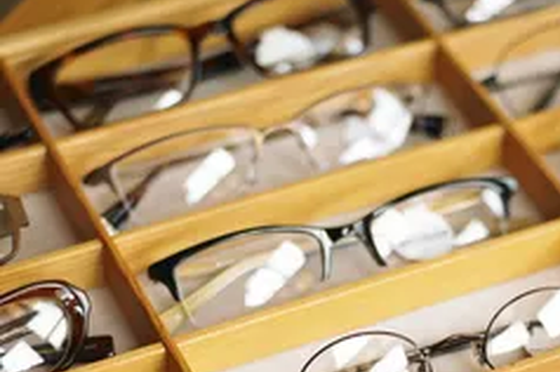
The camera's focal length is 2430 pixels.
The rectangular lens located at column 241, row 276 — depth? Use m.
It's 0.852 m away.
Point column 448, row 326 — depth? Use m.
It's 0.846 m away.
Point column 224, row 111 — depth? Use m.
It's 0.898 m away.
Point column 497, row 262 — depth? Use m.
It's 0.851 m away.
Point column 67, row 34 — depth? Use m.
It's 0.911 m away.
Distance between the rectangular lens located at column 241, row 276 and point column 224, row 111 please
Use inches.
~3.2 in
